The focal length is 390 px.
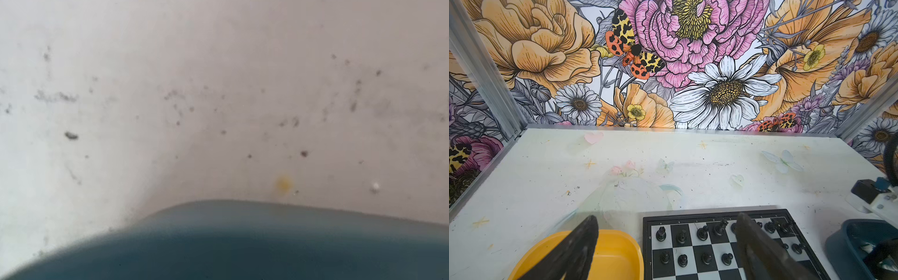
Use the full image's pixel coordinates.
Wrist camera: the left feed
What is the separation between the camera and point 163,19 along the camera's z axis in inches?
4.01

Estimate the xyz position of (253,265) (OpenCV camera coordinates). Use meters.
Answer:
(0.003, 0.012, 0.039)

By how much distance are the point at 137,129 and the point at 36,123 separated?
0.026 meters

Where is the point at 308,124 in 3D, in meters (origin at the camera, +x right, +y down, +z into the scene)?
(0.022, -0.003, 0.104)

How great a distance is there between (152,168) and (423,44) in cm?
7.4

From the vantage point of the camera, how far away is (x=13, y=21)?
0.331ft

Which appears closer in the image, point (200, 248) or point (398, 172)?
point (200, 248)

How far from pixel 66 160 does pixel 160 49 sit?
0.036 m

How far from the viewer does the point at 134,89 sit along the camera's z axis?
0.337ft

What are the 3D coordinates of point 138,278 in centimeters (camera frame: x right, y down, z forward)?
(-0.9, 1.4, 3.9)

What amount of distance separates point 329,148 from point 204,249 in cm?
7.3

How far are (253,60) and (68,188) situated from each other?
58mm

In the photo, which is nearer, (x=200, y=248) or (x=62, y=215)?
(x=200, y=248)

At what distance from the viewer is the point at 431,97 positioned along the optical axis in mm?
104

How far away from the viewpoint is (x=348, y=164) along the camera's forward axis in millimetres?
105

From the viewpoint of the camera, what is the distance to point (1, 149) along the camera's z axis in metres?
0.103

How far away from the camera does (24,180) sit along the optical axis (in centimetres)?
10.3

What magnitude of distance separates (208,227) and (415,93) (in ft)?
0.275

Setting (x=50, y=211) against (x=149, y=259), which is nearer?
(x=149, y=259)

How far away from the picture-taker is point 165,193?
0.105 meters

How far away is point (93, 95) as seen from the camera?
4.04 inches
